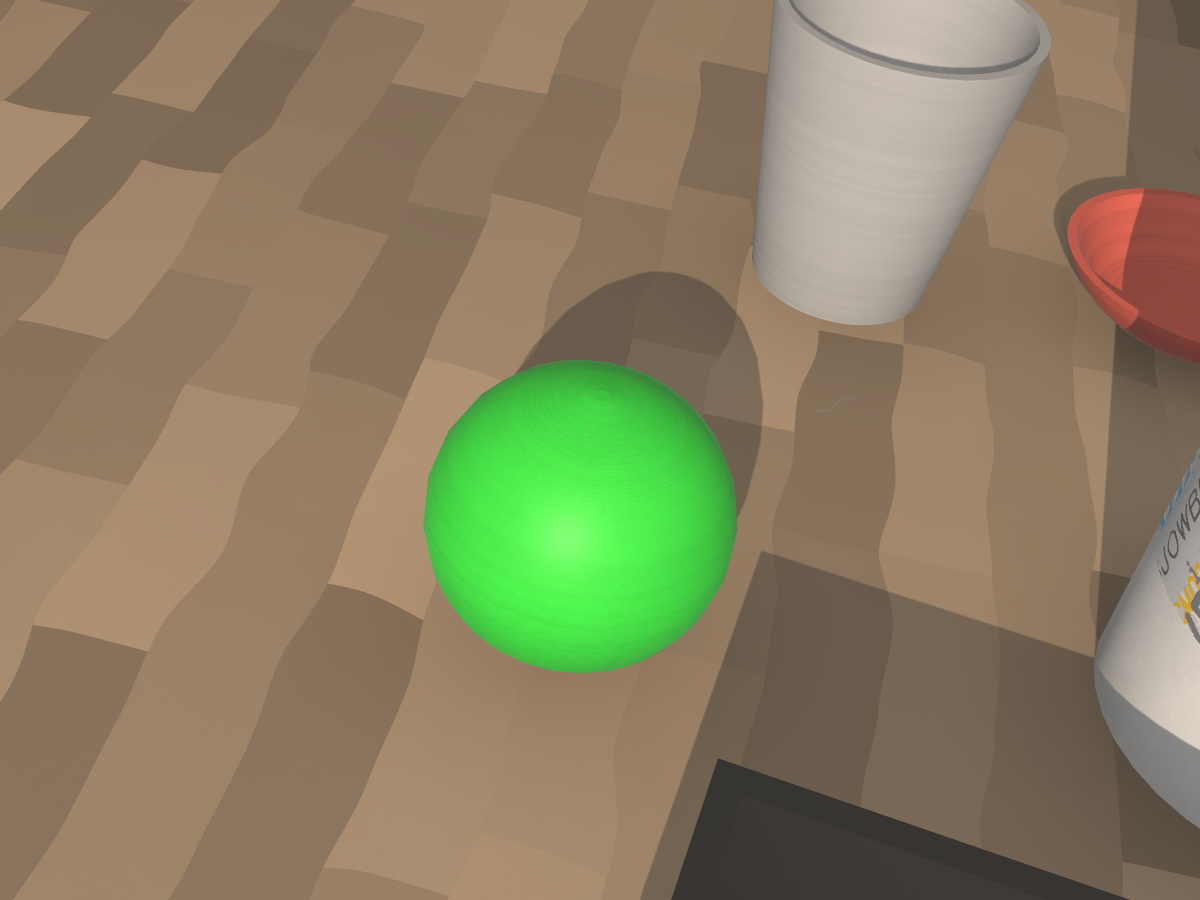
Now determine: the ball near (580, 516) or the cup near (881, 143), which is farther from the camera? Answer: cup
Depth to the point at (609, 617), please. (in cm) Just the number. Answer: 30.8
Find the depth of the point at (276, 529). (in cm) Just the number. Answer: 36.6
quick q: the point at (1035, 22) farther from cam than the point at (727, 497)? Answer: yes
